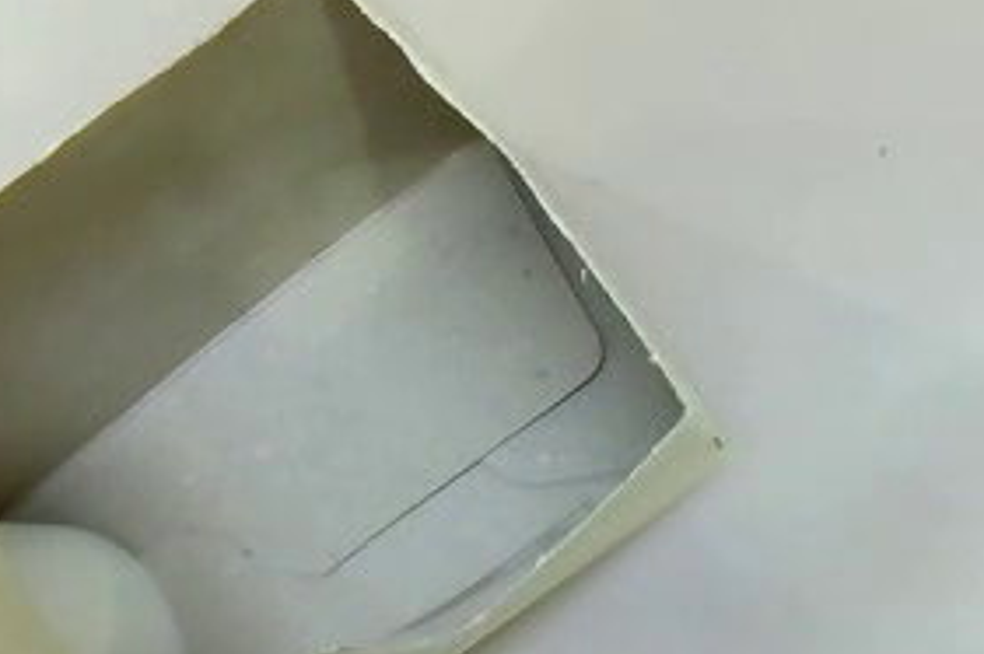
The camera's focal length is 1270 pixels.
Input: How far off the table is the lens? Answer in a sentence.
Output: The lens's height over the table is 239 mm.
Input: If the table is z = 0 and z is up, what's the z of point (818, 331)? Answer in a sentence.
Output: Point (818, 331) is 0 mm above the table.
